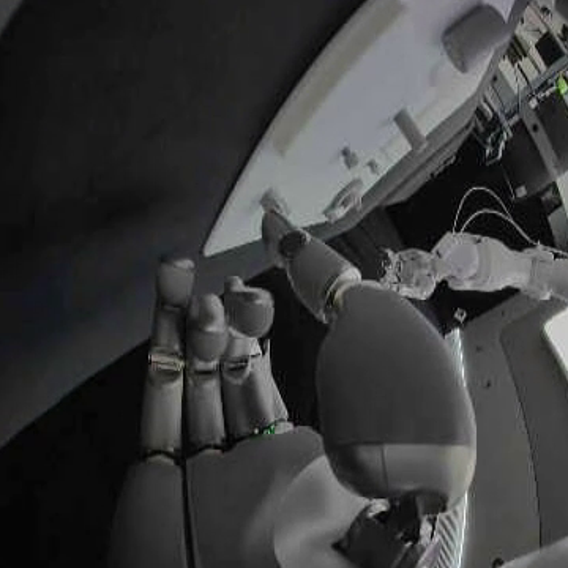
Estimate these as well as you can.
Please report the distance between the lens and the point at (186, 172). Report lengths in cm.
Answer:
12.2 centimeters or so.
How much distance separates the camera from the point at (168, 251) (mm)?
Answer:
It's about 164 millimeters away.
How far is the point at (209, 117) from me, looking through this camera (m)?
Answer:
Depth: 0.102 meters.
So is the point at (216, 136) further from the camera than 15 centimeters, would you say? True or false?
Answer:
False.
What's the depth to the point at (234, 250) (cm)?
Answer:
About 25.8 centimeters from the camera.
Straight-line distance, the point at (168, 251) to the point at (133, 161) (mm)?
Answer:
Looks like 84 millimeters.
